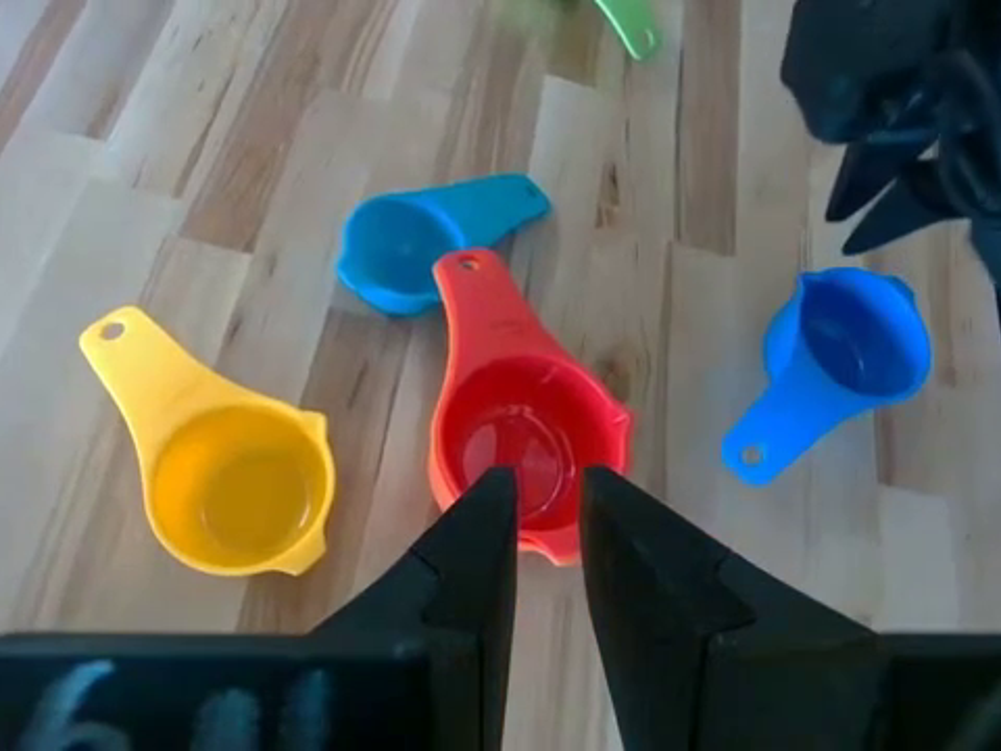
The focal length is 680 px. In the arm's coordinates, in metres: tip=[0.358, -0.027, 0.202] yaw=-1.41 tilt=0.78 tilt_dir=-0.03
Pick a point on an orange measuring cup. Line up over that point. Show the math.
Orange measuring cup: pixel (526, 416)
Spot straight below the gripper: (432, 614)
Gap right in the image ≈ 0.039 m
Gap up in the image ≈ 0.087 m
Image right, in the arm's axes = (cos(yaw), sin(yaw)) = (cos(-1.41), sin(-1.41)) = (0.160, -0.987)
Image up, in the arm's axes = (-sin(yaw), cos(yaw)) = (0.987, 0.160)
Move = gap right · image right + gap up · image up = 0.039 · (0.160, -0.987) + 0.087 · (0.987, 0.160) = (0.092, -0.025) m
Target = tip + move = (0.358, -0.027) + (0.092, -0.025) = (0.450, -0.052) m
Length of the move = √(0.092² + (-0.025)²) = 0.095 m
Already lined up (within 0.02 m)? 0.095 ≥ 0.02, so no
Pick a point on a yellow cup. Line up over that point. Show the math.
Yellow cup: pixel (234, 459)
Spot straight below the gripper: (432, 614)
Gap right in the image ≈ -0.091 m
Gap up in the image ≈ 0.063 m
Image right, in the arm's axes = (cos(yaw), sin(yaw)) = (cos(-1.41), sin(-1.41)) = (0.160, -0.987)
Image up, in the arm's axes = (-sin(yaw), cos(yaw)) = (0.987, 0.160)
Move = gap right · image right + gap up · image up = -0.091 · (0.160, -0.987) + 0.063 · (0.987, 0.160) = (0.048, 0.100) m
Target = tip + move = (0.358, -0.027) + (0.048, 0.100) = (0.406, 0.073) m
Length of the move = √(0.048² + 0.100²) = 0.111 m
Already lined up (within 0.02 m)? 0.111 ≥ 0.02, so no
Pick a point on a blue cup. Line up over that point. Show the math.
Blue cup: pixel (407, 228)
Spot straight below the gripper: (432, 614)
Gap right in the image ≈ -0.021 m
Gap up in the image ≈ 0.182 m
Image right, in the arm's axes = (cos(yaw), sin(yaw)) = (cos(-1.41), sin(-1.41)) = (0.160, -0.987)
Image up, in the arm's axes = (-sin(yaw), cos(yaw)) = (0.987, 0.160)
Move = gap right · image right + gap up · image up = -0.021 · (0.160, -0.987) + 0.182 · (0.987, 0.160) = (0.176, 0.050) m
Target = tip + move = (0.358, -0.027) + (0.176, 0.050) = (0.534, 0.023) m
Length of the move = √(0.176² + 0.050²) = 0.183 m
Already lined up (within 0.02 m)? 0.183 ≥ 0.02, so no
